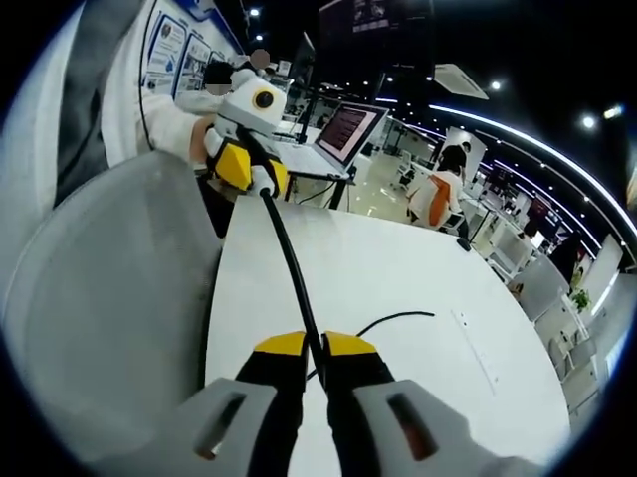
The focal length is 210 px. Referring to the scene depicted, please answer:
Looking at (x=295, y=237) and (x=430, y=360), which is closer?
(x=430, y=360)

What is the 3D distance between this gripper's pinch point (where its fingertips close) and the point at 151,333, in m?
0.24

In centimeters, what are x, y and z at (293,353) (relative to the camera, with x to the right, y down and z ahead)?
(-1.1, 5.1, 8.3)

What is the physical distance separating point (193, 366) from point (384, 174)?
5237 mm

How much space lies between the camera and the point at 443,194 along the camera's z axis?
83.44 inches

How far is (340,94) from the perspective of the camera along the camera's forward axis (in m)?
4.26

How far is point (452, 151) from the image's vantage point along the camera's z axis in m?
2.43

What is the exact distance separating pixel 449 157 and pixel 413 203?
98.7 centimetres

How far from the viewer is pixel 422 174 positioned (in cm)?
357.0

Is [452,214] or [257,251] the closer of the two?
[257,251]

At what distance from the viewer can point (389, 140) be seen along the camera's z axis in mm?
5043

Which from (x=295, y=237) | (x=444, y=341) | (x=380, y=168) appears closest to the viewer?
(x=444, y=341)

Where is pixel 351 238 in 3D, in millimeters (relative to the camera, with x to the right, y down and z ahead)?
(100, -3, 626)

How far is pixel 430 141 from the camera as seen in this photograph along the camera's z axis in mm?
4664

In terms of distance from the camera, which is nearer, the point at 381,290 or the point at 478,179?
the point at 381,290

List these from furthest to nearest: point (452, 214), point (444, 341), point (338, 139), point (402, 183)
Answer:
point (402, 183) > point (452, 214) > point (338, 139) > point (444, 341)

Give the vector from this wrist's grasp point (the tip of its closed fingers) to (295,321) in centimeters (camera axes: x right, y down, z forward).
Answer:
(-4.4, 8.0, 21.3)

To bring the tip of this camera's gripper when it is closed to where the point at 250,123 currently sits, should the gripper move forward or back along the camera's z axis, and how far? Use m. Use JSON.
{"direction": "forward", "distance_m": 0.088}

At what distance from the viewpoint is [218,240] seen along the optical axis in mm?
426

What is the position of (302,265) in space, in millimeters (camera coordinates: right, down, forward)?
(-37, 60, 462)

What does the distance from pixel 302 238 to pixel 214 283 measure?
255mm

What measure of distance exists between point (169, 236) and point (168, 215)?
33 millimetres

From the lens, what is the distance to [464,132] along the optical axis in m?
4.25

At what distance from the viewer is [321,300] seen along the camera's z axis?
39.5cm

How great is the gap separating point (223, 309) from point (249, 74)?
1.166 ft

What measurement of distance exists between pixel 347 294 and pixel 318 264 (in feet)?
0.33

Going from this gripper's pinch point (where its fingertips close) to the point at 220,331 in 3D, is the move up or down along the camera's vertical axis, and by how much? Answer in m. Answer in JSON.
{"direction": "down", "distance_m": 0.082}
